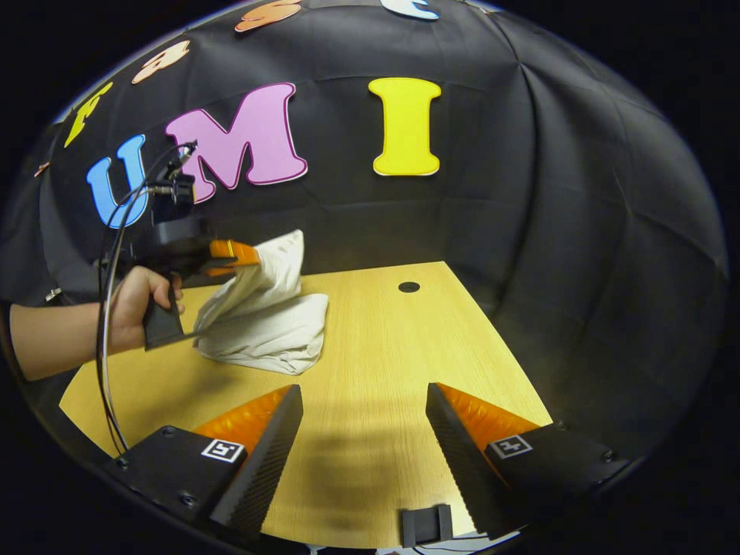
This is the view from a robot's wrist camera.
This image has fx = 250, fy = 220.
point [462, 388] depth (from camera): 0.318 m
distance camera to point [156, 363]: 0.388 m
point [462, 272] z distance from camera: 0.732 m
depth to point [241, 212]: 0.559 m
